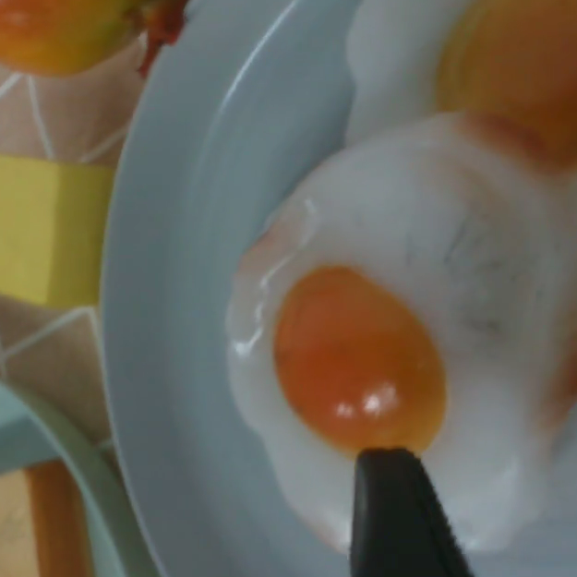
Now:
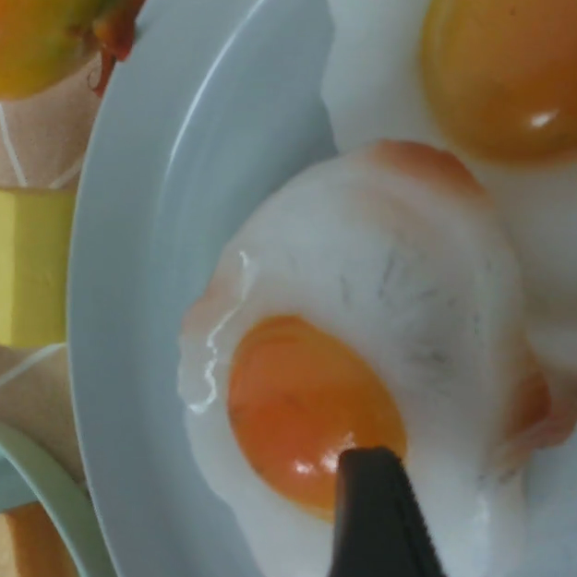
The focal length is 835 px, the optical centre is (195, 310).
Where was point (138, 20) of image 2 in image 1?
[187, 9]
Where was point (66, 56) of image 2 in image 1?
[115, 38]
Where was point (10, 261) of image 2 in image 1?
[50, 226]
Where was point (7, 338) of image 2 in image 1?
[42, 296]
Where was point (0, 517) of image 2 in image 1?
[18, 473]
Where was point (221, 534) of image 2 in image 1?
[236, 488]
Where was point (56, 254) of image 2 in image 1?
[92, 222]
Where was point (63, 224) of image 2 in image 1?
[99, 194]
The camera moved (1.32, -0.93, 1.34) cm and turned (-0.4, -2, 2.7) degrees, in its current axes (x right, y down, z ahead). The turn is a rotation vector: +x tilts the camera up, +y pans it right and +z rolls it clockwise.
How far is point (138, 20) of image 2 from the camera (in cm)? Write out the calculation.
Same point in image 1: (187, 9)
Lens distortion: small
With the camera's turn undone = (187, 9) rotated by (0.4, 2, -2.7) degrees = (202, 2)
Disparity in x = 202 - 138 = 64 px
Pixels from centre = 202 - 195 = 7 px
Depth = (focal length * move right - pixels from centre * move ahead) / disparity = (835 * 1.32 - 7 * 1.34) / 64 = (1102.2 - 9.38) / 64 = 1092.82 / 64 = 17.1 cm
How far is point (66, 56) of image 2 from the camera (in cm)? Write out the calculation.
Same point in image 1: (115, 38)
Lens distortion: small
With the camera's turn undone = (115, 38) rotated by (0.4, 2, -2.7) degrees = (131, 36)
Disparity in x = 131 - 66 = 65 px
Pixels from centre = 131 - 195 = -64 px
Depth = (focal length * move right - pixels from centre * move ahead) / disparity = (835 * 1.32 - (-64) * 1.34) / 65 = (1102.2 - (-85.76)) / 65 = 1187.96 / 65 = 18.3 cm
